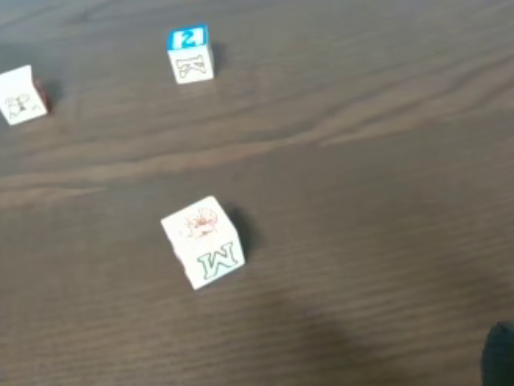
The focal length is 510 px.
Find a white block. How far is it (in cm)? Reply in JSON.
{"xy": [17, 94], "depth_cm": 37.5}
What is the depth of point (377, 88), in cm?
34.9
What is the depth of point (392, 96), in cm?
34.0
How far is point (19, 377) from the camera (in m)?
0.246
